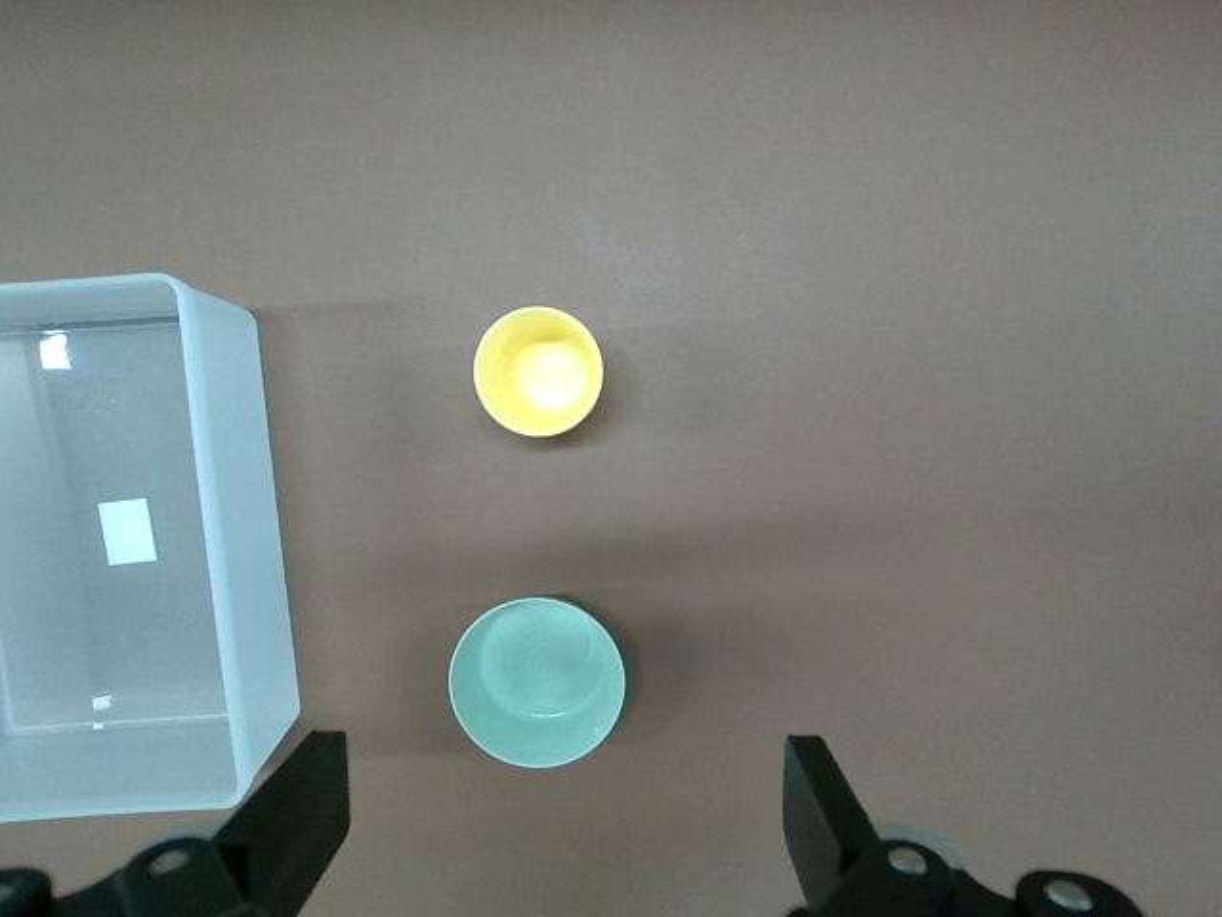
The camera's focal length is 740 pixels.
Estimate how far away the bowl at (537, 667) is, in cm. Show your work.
Real size ≈ 12.3 cm
Opposite edges: (449, 682), (625, 682)
Size in the image = 625 - 449 = 176 px
Distance = focal length * real size / size in the image = 740 * 12.3 / 176 = 51.7 cm
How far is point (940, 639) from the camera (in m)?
0.541
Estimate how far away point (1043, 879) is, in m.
0.100
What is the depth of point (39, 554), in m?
0.532
